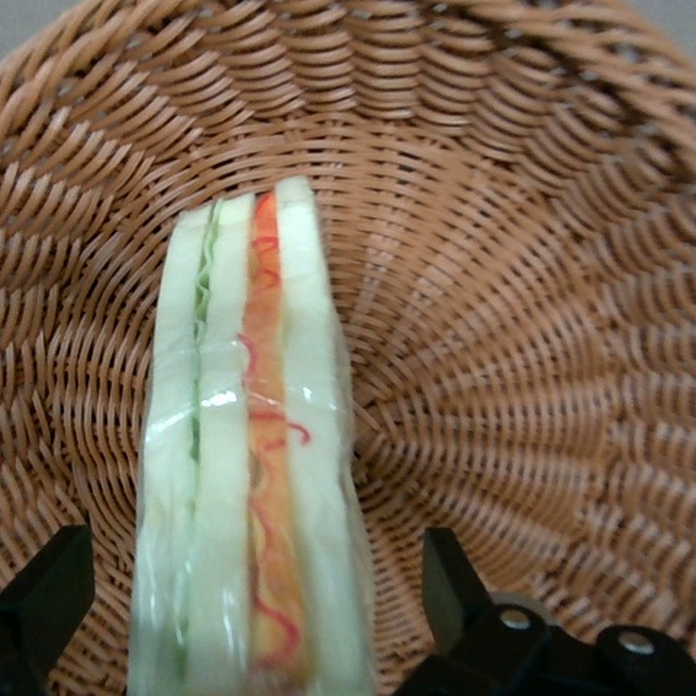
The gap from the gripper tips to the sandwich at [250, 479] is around 42 mm.
